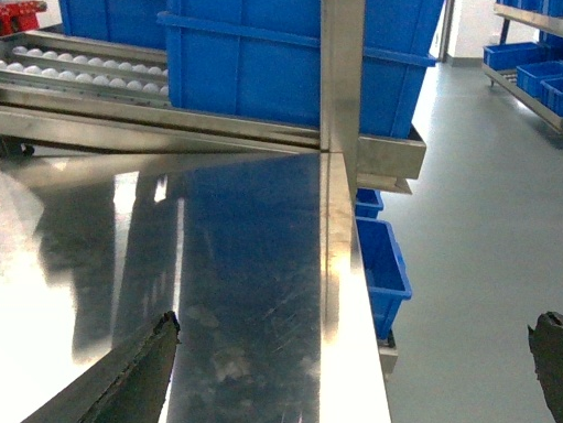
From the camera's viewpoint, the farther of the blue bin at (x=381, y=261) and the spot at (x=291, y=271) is the blue bin at (x=381, y=261).
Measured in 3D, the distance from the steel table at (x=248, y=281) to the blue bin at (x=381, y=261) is 89.1 centimetres.
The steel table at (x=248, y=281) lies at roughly 44.8 centimetres from the camera.
